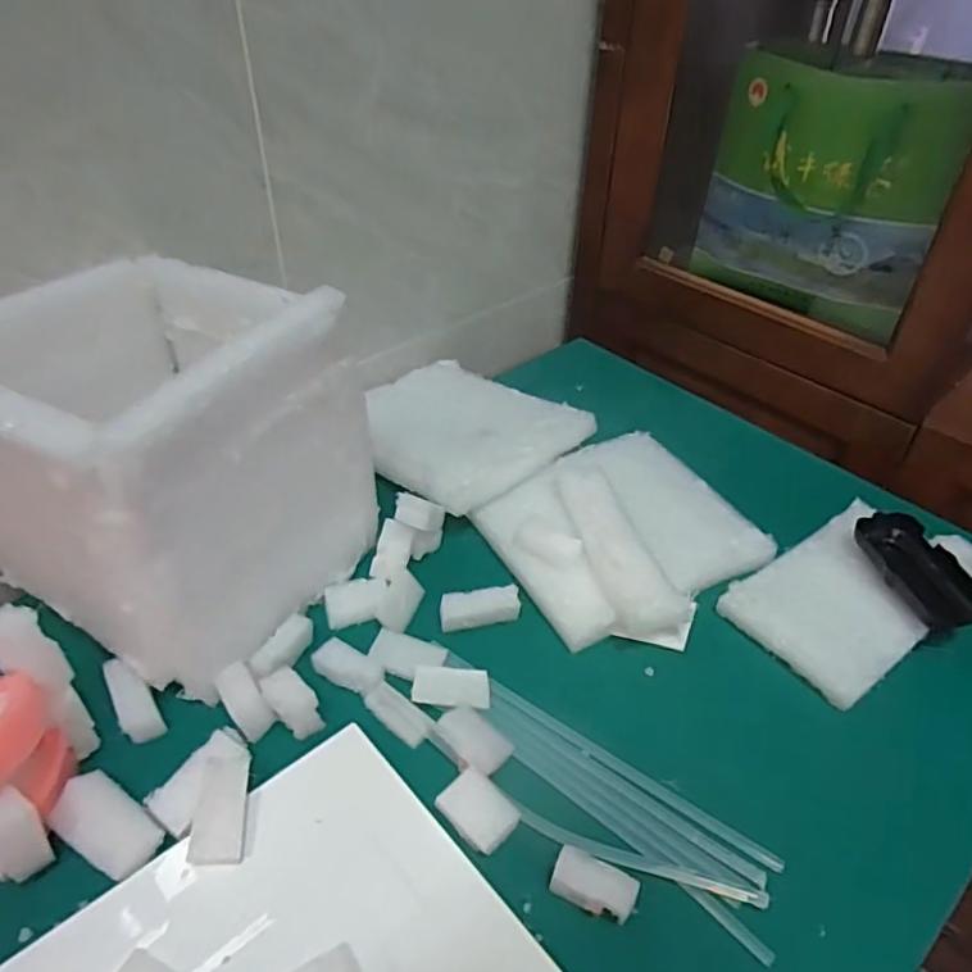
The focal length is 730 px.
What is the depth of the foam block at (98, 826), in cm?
43.2
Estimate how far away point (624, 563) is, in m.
0.58
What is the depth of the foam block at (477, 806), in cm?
43.8
